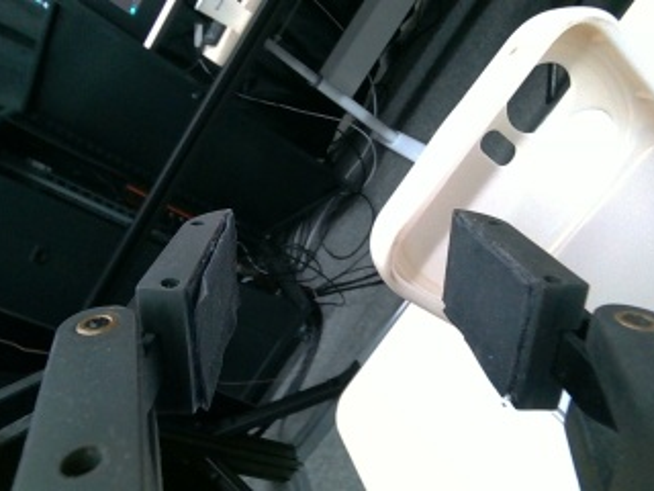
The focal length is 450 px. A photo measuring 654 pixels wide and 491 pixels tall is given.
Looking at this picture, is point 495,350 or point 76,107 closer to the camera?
point 495,350

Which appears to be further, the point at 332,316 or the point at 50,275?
the point at 332,316

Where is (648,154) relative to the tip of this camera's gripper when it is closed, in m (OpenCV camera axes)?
(0.086, -0.028, 0.017)

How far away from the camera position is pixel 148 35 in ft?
3.90

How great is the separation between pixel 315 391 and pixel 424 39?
1.39 m

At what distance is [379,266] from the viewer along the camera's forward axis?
0.384 ft

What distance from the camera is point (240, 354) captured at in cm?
136.7

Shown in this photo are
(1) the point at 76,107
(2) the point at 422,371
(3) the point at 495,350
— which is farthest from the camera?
(1) the point at 76,107

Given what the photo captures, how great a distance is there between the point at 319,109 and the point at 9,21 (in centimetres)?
103.5

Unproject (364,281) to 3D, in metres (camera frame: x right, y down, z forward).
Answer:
(0.118, 0.112, 1.402)

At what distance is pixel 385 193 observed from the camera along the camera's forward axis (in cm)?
151.1

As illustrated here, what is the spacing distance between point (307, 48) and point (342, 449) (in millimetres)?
1266

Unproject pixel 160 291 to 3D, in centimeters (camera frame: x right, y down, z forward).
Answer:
(-2.8, 0.8, 7.3)

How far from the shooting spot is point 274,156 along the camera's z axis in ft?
4.95

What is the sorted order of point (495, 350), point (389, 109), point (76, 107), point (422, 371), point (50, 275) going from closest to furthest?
1. point (495, 350)
2. point (422, 371)
3. point (50, 275)
4. point (76, 107)
5. point (389, 109)

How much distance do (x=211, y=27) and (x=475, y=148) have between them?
1257 millimetres

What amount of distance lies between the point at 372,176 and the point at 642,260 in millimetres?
1488

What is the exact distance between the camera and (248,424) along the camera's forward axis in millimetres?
1162

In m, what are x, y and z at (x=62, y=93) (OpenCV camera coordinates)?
(-0.790, -0.455, 1.294)

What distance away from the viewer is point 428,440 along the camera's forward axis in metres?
0.29

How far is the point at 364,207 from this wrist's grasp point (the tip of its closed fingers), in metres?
1.47

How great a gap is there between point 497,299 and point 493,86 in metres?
0.05

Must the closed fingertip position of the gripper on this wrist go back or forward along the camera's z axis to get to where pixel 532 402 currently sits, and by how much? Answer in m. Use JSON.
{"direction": "back", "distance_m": 0.030}

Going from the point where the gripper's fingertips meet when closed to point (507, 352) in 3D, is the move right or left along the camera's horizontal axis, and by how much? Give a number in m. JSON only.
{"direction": "right", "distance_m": 0.027}

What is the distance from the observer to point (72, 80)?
1259 millimetres

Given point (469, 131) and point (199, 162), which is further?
point (199, 162)

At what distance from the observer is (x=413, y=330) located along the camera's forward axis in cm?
34.5
